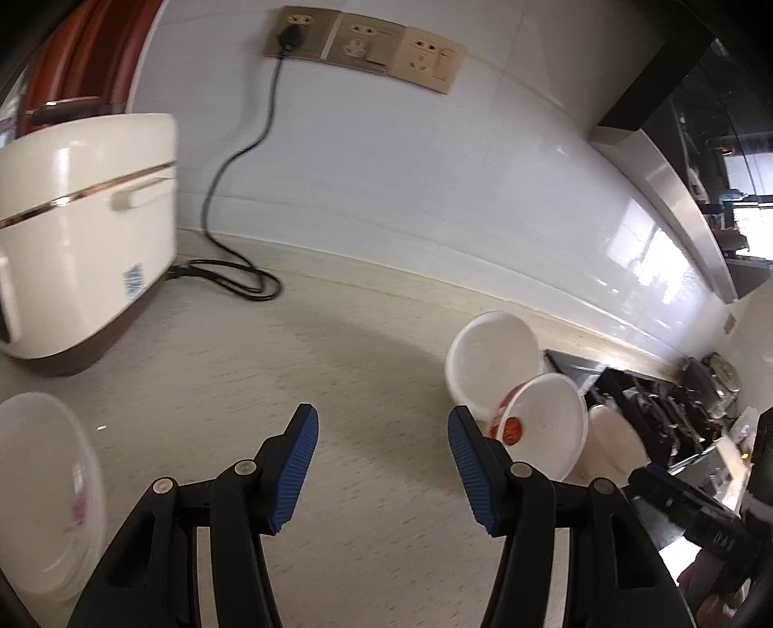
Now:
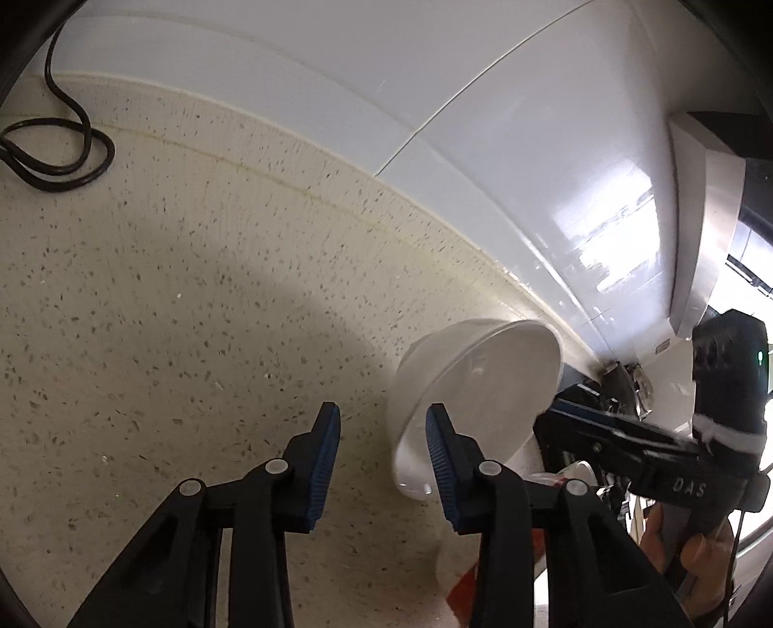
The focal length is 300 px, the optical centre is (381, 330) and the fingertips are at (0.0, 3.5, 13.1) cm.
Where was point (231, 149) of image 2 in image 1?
[345, 277]
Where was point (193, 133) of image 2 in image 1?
[321, 271]
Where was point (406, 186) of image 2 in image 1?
[446, 276]
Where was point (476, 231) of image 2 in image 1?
[507, 291]
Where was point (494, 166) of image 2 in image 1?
[513, 253]
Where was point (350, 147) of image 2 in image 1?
[406, 262]
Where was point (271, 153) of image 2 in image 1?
[366, 275]
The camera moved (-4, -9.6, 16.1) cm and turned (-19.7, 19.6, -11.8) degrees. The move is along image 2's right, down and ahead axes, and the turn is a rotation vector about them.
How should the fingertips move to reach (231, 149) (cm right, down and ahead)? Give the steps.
Same point in image 1: (345, 277)
Lens distortion: too large to triangulate
Depth by eye ~ 17.3 cm
Right of the camera ~ -11.3 cm
Down from the camera ~ -13.6 cm
Offset = (right, down, depth) - fingertips = (-11.3, -13.6, 17.3) - (0.0, 3.5, 13.1) = (-11.3, -17.1, 4.2) cm
Between the fingers? no
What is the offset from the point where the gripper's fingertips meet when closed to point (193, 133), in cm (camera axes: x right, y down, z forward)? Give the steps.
Same point in image 1: (321, 271)
Lens distortion: too large to triangulate
Depth by eye ~ 15.0 cm
Right of the camera ~ -13.8 cm
Down from the camera ~ -14.5 cm
Offset = (right, down, depth) - fingertips = (-13.8, -14.5, 15.0) - (0.0, 3.5, 13.1) = (-13.8, -18.0, 1.9) cm
Between the fingers? no
